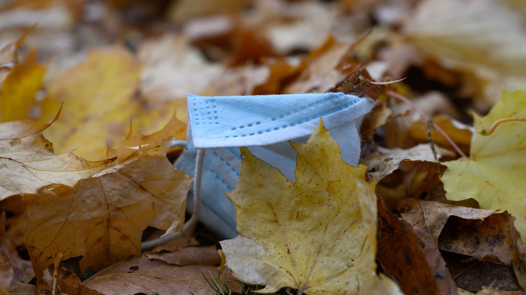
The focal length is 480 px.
the discarded face mask seen at (259, 139) distance from lens:
10.4 inches
